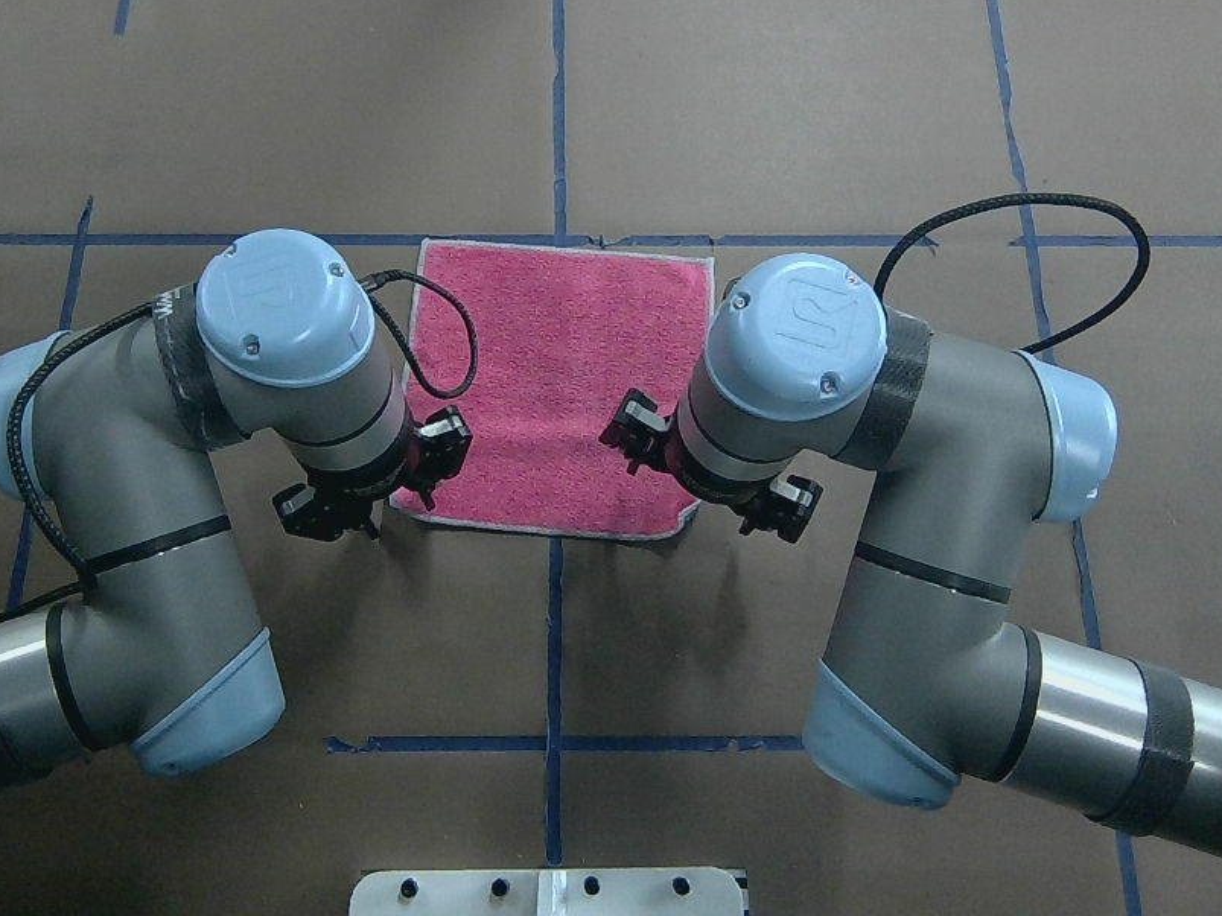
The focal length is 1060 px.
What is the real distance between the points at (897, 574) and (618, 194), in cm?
49.6
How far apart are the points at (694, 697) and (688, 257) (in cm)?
35.3
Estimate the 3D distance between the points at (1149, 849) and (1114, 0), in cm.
72.6
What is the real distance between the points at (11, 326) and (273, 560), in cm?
29.5
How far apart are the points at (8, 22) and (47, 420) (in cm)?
64.5
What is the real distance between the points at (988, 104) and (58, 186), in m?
0.812
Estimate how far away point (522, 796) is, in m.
0.742
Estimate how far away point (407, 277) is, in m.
0.883
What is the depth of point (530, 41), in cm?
97.1
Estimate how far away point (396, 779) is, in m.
0.745
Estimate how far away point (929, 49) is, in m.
0.974
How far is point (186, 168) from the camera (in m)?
0.919
